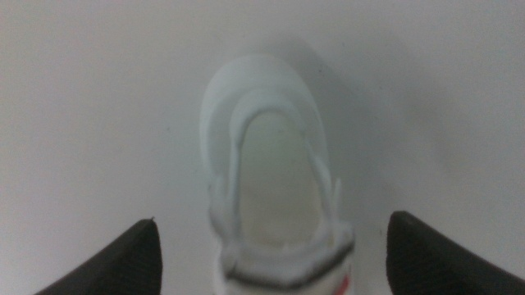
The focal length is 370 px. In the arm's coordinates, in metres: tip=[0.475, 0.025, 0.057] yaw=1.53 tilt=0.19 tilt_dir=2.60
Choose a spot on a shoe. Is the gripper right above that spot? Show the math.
Shoe: at (271, 180)
Where the gripper would land: (263, 188)
Offset right in the image ≈ 0.003 m
Offset up in the image ≈ 0.003 m
Image right, in the arm's axes = (cos(yaw), sin(yaw)) = (cos(1.53), sin(1.53)) = (0.041, 0.999)
Image up, in the arm's axes = (-sin(yaw), cos(yaw)) = (-0.999, 0.041)
Move = offset right × image right + offset up × image up = 0.003 × (0.041, 0.999) + 0.003 × (-0.999, 0.041) = (-0.003, 0.003) m
Goal = tip + move = (0.475, 0.025) + (-0.003, 0.003) = (0.472, 0.028) m
Distance to move = √((-0.003)² + 0.003²) = 0.004 m
Lined up (within 0.02 m)? 0.004 < 0.02, so yes
